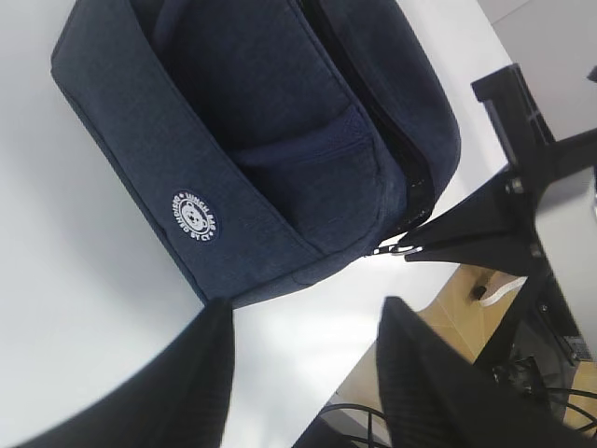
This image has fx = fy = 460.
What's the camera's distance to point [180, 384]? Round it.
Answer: about 3 inches
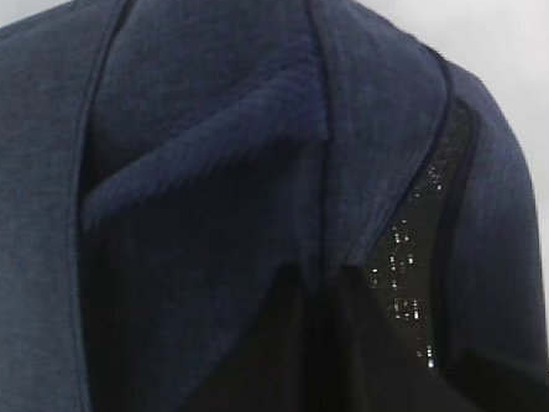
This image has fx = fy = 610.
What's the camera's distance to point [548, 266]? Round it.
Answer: about 17 inches
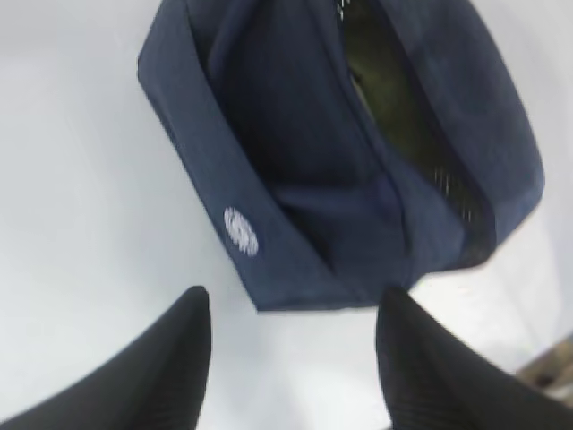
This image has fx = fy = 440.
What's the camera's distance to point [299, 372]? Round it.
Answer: about 14 inches
